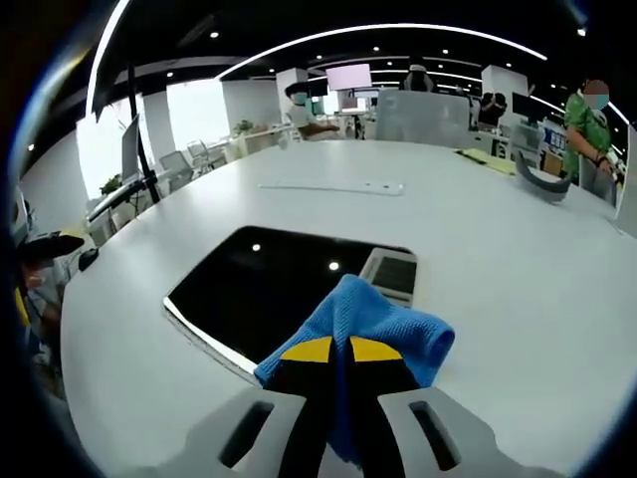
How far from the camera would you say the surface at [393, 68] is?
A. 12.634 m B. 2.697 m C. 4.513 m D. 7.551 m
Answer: C
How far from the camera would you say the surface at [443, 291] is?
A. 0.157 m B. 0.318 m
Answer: A
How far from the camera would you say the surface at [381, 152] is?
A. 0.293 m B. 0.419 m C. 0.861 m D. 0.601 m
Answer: D
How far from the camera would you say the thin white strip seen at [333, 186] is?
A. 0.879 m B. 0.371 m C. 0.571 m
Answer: B
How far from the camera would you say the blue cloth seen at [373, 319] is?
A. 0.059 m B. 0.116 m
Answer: B
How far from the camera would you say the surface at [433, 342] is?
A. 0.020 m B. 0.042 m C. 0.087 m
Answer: C
